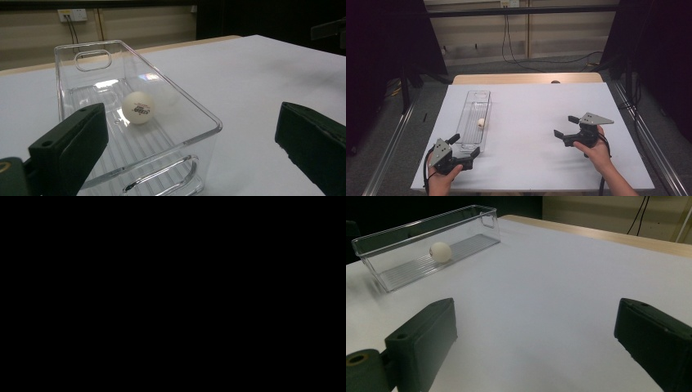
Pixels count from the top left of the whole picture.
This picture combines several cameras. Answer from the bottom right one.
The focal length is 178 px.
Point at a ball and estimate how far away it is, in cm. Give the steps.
Pixel: (440, 252)
Opposite edges: (436, 242), (445, 261)
Span in pixels = √((445 - 436)² + (261 - 242)²) = 21 px
Physical span ≈ 3.9 cm
Depth = focal length · physical span / span in pixels = 178 · 3.9 / 21 = 33.1 cm
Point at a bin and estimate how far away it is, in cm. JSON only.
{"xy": [427, 241], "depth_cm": 30.4}
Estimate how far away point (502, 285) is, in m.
0.282
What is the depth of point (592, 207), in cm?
141.9
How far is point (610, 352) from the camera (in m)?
0.173
